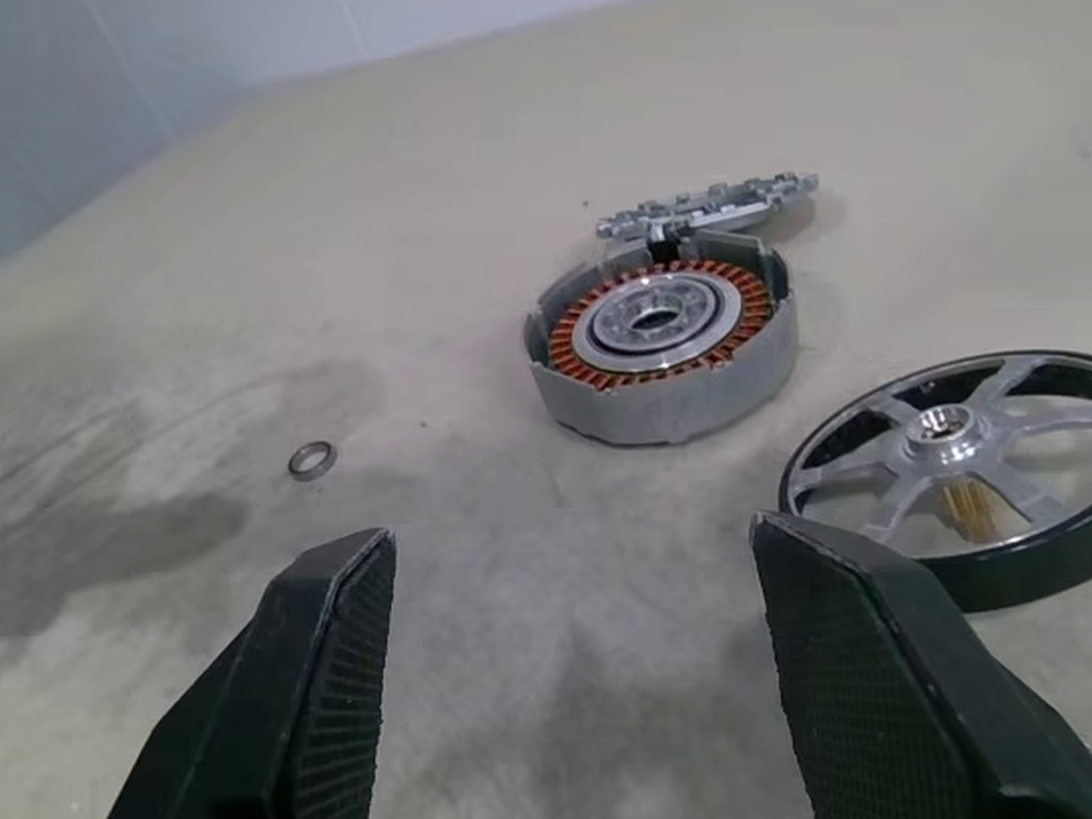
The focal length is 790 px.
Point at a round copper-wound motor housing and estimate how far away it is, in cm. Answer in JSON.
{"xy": [639, 364], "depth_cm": 23.2}
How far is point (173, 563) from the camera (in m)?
0.28
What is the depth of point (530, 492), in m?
0.24
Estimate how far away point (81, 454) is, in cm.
36.0
